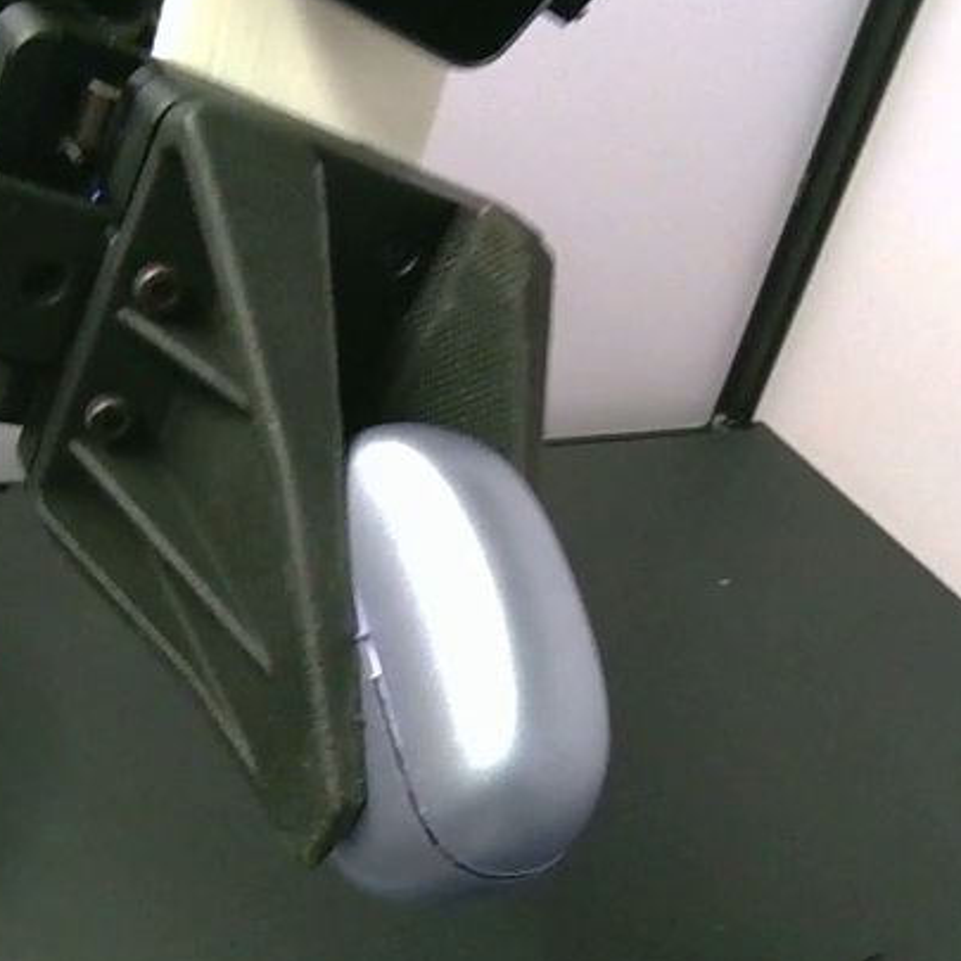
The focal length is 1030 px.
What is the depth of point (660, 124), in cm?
79.0
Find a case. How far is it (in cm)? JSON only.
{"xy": [480, 658], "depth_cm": 11.9}
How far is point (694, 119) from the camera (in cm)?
80.0
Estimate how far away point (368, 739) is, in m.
0.124
